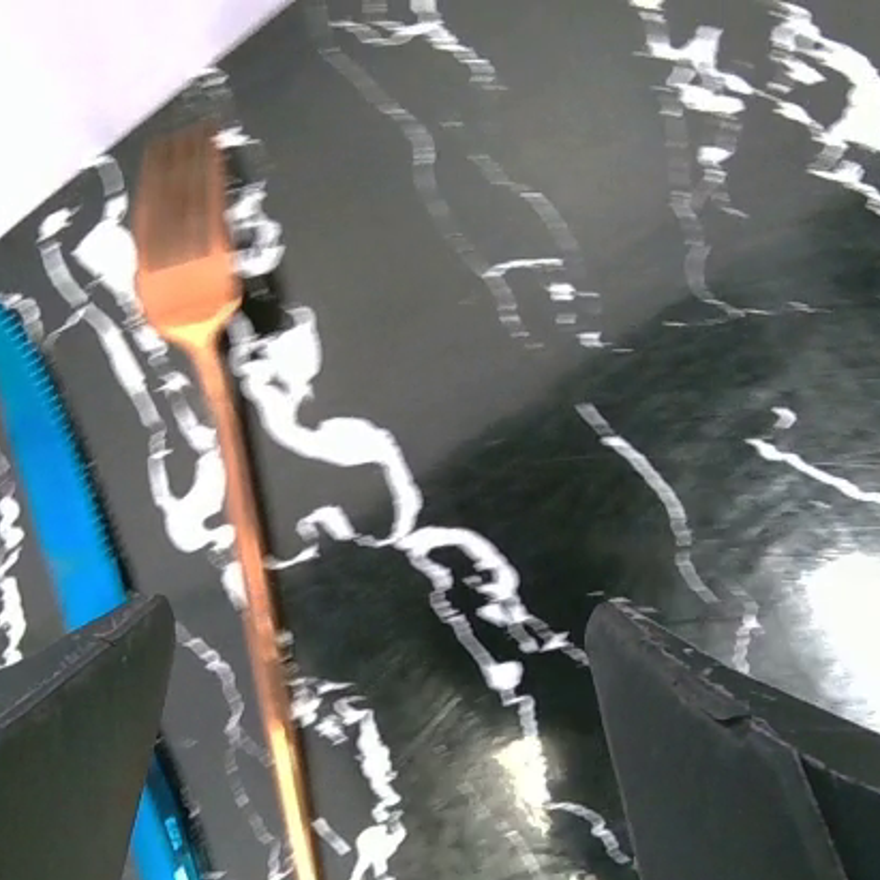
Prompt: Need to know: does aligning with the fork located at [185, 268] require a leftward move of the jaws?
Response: yes

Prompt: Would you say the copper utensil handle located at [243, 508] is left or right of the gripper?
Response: left

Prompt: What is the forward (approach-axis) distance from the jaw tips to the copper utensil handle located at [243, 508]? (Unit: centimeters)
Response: 6.2 cm

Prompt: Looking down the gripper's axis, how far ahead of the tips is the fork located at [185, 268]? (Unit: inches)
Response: 3.9 in

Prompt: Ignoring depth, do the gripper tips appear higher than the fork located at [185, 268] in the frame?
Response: no

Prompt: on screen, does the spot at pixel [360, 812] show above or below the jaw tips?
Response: below

